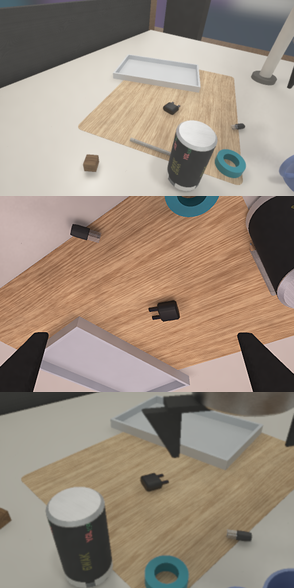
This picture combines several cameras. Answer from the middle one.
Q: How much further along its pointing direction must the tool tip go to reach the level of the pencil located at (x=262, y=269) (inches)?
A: The pencil located at (x=262, y=269): 7.8 inches.
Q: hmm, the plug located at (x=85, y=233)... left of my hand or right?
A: That's left.
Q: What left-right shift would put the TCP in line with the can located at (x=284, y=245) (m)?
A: Looks like 0.126 metres right.
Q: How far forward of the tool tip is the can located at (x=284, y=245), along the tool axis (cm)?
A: Roughly 11.8 centimetres ahead of the tips.
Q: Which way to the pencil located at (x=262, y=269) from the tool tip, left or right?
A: It's right for the pencil located at (x=262, y=269).
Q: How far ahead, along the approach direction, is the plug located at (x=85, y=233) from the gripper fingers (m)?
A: Roughly 0.199 metres ahead of the tips.
